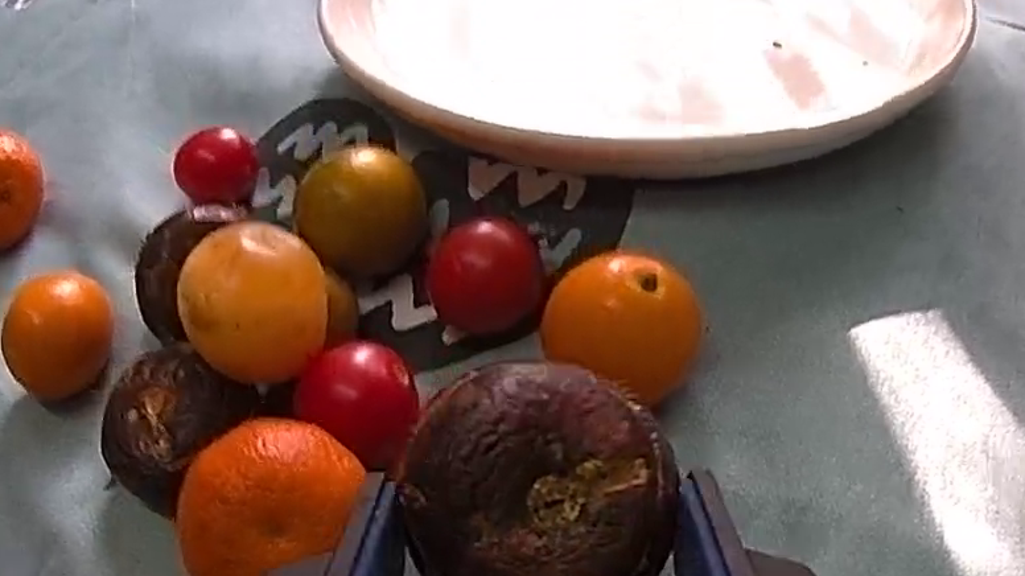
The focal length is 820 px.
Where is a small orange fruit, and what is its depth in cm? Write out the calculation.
Location: (624, 317)
Opposite edges: (554, 286), (696, 352)
Size in pixels = sqrt((696 - 554)^2 + (352 - 286)^2) = 157 px
Physical size: about 3.6 cm
Depth = focal length * physical size / size in pixels = 820 * 3.6 / 157 = 18.8 cm
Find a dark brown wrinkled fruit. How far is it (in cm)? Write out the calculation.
Location: (536, 478)
Opposite edges: (401, 490), (675, 516)
Size in pixels = sqrt((675 - 401)^2 + (516 - 490)^2) = 275 px
Physical size: about 4.0 cm
Depth = focal length * physical size / size in pixels = 820 * 4.0 / 275 = 11.9 cm
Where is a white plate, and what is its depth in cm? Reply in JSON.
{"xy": [588, 13], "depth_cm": 31.6}
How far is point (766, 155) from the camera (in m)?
0.223
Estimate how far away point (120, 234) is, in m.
0.261
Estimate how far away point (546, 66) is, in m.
0.290
